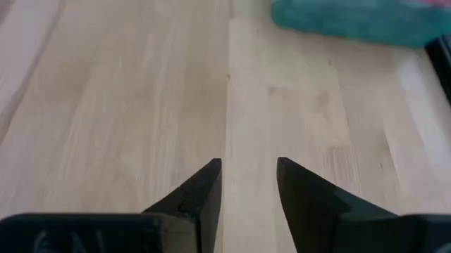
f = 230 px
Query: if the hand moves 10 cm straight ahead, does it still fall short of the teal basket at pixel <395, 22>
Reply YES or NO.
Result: YES.
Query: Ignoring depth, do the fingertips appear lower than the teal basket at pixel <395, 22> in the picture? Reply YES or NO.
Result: YES.
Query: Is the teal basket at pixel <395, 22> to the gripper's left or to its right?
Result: Right.
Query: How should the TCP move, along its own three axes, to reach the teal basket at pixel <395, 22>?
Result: Right by 20.1 cm / up by 8.1 cm / forward by 21.6 cm.
